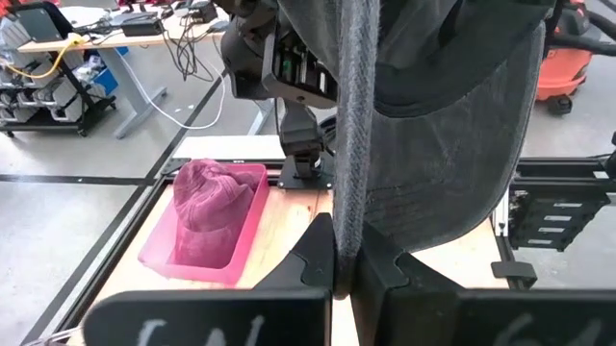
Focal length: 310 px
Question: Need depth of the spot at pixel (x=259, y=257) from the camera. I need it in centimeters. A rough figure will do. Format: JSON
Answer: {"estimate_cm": 60}

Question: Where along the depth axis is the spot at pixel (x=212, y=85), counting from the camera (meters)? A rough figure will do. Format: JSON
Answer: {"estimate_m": 3.06}

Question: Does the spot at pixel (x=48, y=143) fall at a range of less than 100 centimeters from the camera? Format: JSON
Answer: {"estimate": false}

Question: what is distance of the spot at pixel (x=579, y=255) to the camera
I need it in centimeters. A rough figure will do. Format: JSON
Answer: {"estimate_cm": 134}

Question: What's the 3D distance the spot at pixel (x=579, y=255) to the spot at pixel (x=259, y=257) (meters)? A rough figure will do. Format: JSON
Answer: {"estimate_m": 1.49}

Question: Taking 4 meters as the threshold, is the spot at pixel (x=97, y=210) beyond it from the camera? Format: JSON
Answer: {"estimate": false}

